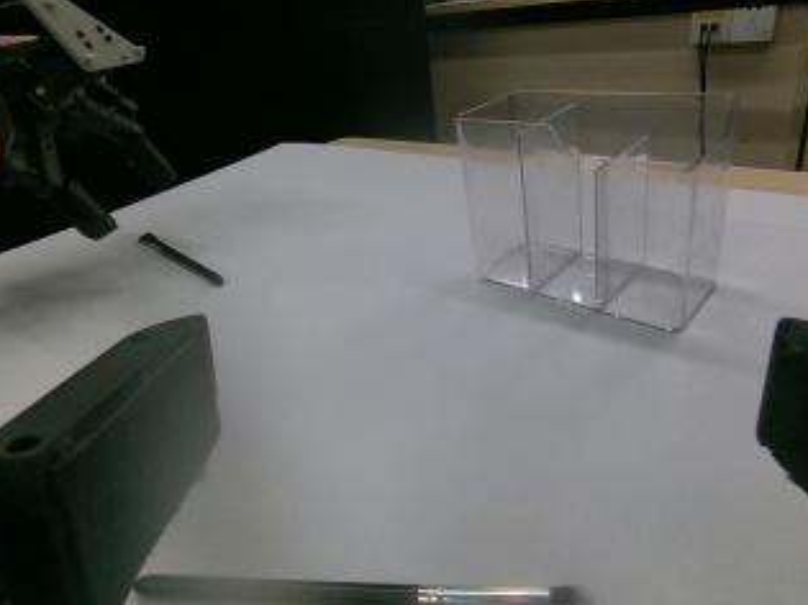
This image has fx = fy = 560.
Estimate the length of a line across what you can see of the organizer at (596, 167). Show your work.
Real size ≈ 11.5 cm
Edges: (589, 306), (597, 93)
Apparent size = sqrt((597 - 589)^2 + (306 - 93)^2) = 213 px
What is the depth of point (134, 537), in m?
0.064
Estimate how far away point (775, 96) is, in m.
1.283
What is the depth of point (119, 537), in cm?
6.1
